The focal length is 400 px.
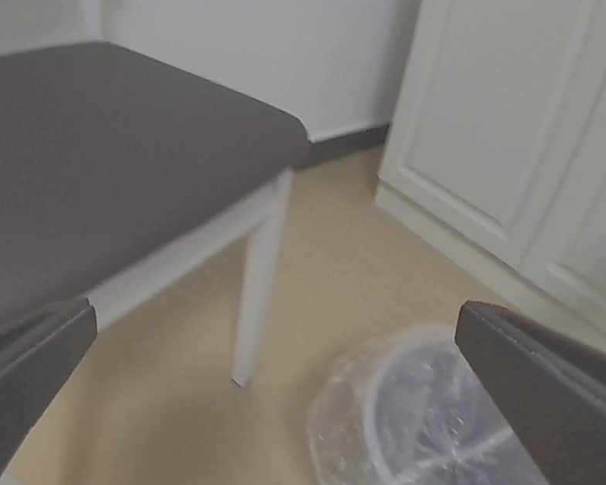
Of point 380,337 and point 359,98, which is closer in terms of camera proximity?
point 380,337

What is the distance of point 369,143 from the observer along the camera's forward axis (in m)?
1.283

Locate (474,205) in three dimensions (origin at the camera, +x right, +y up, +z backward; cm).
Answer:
(36.8, 6.5, -83.7)

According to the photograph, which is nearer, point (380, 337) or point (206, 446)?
point (206, 446)

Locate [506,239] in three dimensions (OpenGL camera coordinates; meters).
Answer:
(0.421, -0.012, -0.807)

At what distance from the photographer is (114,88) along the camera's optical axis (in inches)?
13.61

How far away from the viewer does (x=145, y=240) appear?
230 mm

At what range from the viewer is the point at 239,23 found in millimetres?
717

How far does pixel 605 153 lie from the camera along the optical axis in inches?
23.23

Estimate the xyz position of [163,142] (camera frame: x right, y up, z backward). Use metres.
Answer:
(-0.108, 0.073, -0.292)

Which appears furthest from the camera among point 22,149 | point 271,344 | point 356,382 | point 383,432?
point 271,344

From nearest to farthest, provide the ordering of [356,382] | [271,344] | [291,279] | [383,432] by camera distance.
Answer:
[383,432]
[356,382]
[271,344]
[291,279]

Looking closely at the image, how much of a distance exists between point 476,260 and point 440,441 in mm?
529

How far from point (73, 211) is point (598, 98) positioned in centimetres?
75.2

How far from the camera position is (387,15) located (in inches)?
38.46

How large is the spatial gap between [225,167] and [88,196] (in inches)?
3.95

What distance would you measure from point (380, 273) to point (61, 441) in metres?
0.658

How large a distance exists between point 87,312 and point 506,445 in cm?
50.7

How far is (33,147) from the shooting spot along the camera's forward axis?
248 millimetres

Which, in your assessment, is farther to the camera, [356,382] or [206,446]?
[206,446]

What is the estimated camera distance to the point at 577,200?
66.1cm

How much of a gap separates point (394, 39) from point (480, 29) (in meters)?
0.452

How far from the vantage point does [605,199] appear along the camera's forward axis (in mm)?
621
